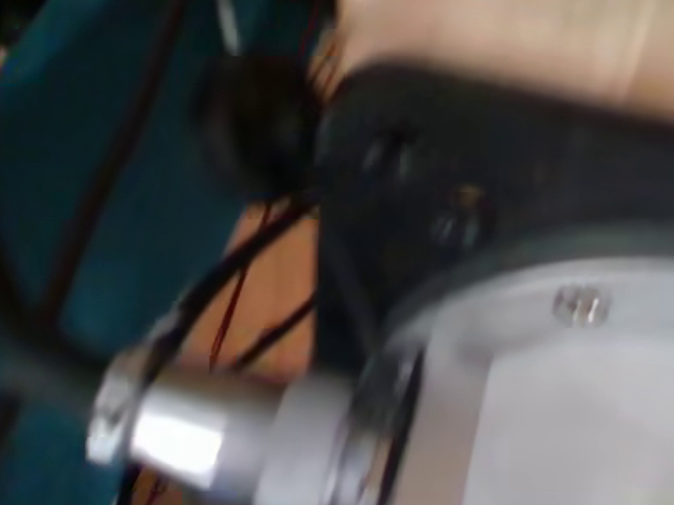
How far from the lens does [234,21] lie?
3.862 ft

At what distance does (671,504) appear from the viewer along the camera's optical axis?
15.8 cm

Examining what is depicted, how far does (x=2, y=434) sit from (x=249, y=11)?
104.7cm

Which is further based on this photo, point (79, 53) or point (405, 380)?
point (79, 53)

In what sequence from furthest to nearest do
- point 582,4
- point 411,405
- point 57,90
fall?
point 57,90, point 411,405, point 582,4

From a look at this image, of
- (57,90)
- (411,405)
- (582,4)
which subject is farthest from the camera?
(57,90)

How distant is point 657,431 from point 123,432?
9.1 centimetres

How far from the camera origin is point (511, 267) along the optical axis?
16.8 centimetres

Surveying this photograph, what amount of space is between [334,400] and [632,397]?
2.02 inches

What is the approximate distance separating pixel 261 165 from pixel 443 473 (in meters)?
0.063

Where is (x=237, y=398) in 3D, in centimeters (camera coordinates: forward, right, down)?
(18.3, -1.7, 2.6)

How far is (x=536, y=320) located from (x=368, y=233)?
0.109ft

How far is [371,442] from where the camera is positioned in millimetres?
184

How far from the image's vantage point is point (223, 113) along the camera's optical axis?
0.547 feet

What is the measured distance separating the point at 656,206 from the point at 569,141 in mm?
18

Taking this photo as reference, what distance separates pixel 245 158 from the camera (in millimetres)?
168

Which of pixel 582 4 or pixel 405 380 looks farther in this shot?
pixel 405 380

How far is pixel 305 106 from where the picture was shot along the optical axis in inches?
6.77

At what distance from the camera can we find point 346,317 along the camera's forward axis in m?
0.194

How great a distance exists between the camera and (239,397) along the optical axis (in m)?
0.183

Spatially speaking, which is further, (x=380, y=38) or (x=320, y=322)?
(x=320, y=322)

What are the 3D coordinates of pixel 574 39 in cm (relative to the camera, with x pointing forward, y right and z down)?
(14.6, 3.4, -3.0)

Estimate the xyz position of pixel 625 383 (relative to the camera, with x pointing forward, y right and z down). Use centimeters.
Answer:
(15.7, 4.4, 2.0)
